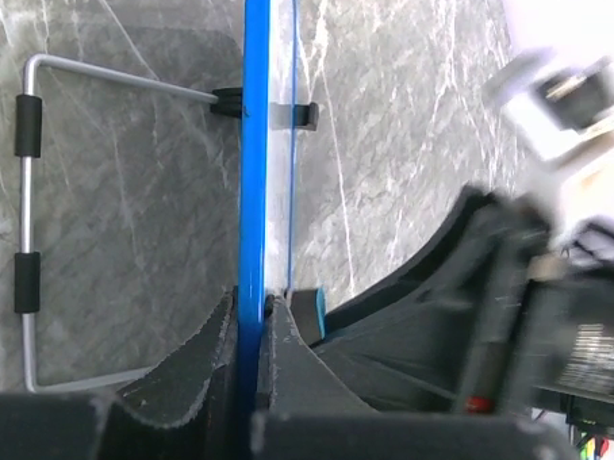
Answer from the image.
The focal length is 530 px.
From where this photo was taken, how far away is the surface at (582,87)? approx. 195 mm
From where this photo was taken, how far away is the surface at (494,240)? approx. 200 mm
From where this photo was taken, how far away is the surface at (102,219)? approx. 256 mm
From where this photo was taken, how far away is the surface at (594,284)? approx. 219 mm
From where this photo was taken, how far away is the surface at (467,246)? approx. 211 mm
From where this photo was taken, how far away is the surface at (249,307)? approx. 120 mm
